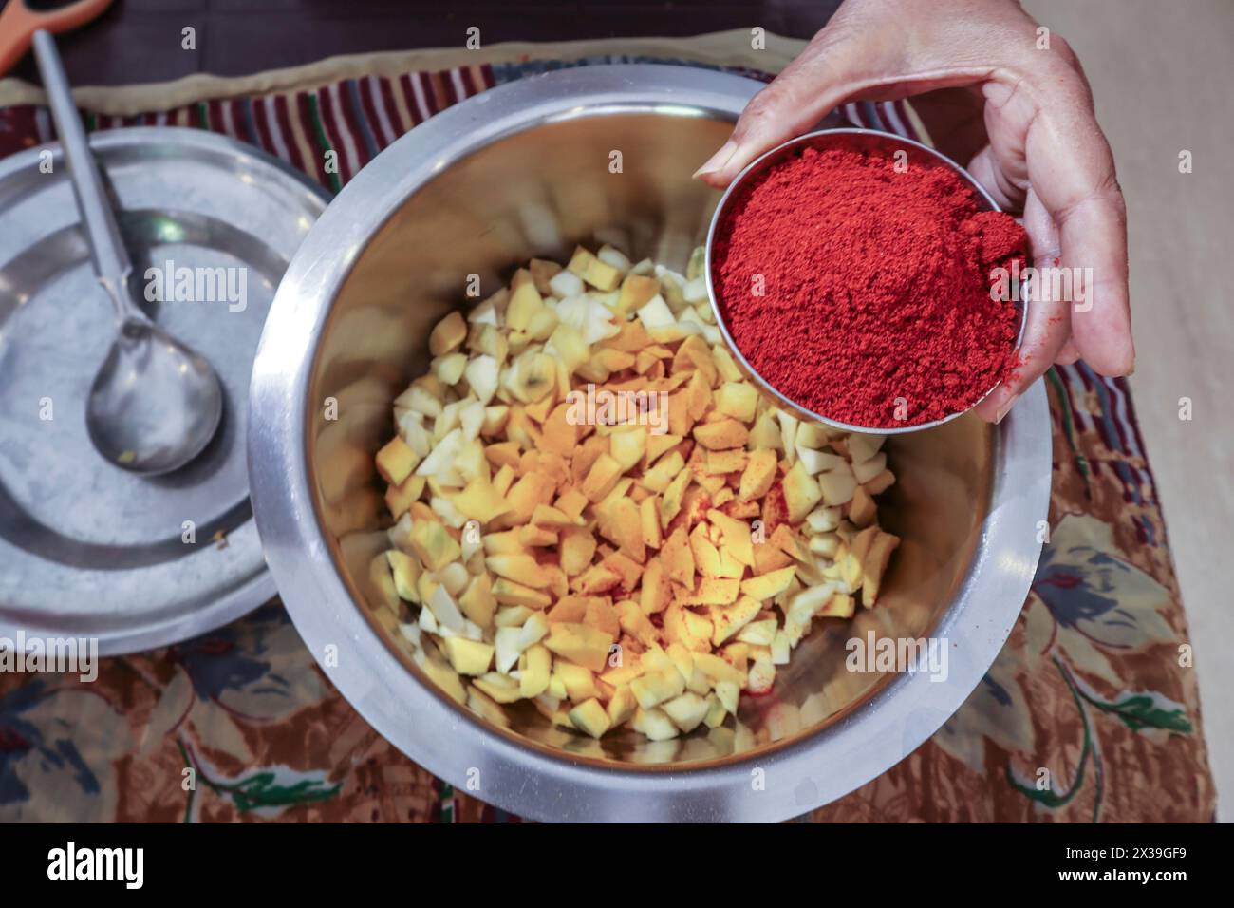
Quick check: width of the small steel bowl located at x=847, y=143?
92 mm.
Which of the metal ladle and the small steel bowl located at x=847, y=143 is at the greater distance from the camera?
The metal ladle.
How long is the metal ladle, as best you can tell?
180 mm.
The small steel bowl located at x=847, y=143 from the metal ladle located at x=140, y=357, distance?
280 mm.
